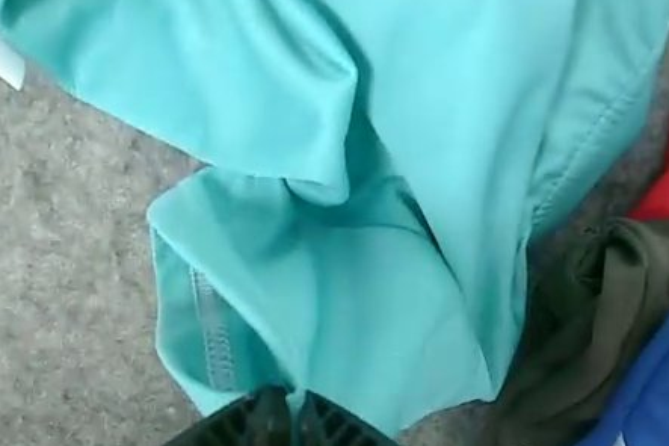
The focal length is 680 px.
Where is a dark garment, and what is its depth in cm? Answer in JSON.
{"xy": [606, 297], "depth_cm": 17.5}
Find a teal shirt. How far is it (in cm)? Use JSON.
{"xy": [402, 103], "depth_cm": 17.3}
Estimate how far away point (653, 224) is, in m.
0.194
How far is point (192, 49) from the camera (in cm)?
17.5
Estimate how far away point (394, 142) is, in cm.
17.6
